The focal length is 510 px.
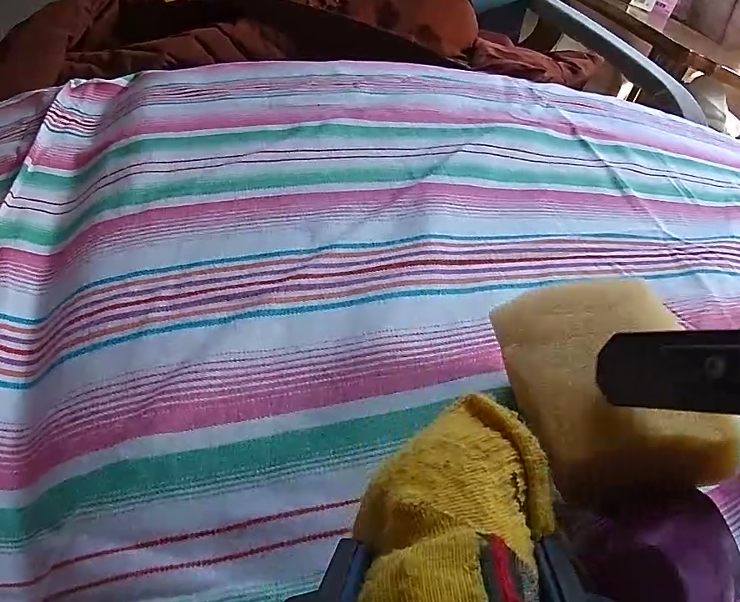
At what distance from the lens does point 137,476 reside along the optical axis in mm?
130

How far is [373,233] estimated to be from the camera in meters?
0.218

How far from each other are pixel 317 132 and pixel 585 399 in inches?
8.17

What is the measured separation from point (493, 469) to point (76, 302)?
0.527ft

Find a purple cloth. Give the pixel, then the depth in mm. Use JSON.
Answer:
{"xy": [669, 569], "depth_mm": 96}

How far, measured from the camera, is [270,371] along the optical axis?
6.36 inches

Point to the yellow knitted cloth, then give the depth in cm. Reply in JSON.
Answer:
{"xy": [451, 543], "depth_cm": 8.7}

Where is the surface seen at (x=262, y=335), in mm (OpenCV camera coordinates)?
(-36, 11, 172)

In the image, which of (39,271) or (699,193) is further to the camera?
(699,193)

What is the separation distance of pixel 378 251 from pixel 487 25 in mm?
849

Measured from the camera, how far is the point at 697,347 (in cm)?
9.4

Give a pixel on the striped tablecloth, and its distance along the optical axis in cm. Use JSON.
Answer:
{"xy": [211, 302], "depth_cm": 17.9}

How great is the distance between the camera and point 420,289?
197 millimetres

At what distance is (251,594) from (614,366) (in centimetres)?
11.0

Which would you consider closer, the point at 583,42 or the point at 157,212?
the point at 157,212

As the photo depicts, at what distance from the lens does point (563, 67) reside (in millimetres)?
529

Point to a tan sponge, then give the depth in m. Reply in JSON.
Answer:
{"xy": [566, 380], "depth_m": 0.133}

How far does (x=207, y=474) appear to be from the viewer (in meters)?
0.135

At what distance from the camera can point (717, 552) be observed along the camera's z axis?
102 millimetres

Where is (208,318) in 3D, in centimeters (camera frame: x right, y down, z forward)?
(-5.6, 0.4, 17.3)

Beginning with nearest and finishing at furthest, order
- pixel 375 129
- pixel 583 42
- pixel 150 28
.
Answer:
pixel 375 129, pixel 150 28, pixel 583 42
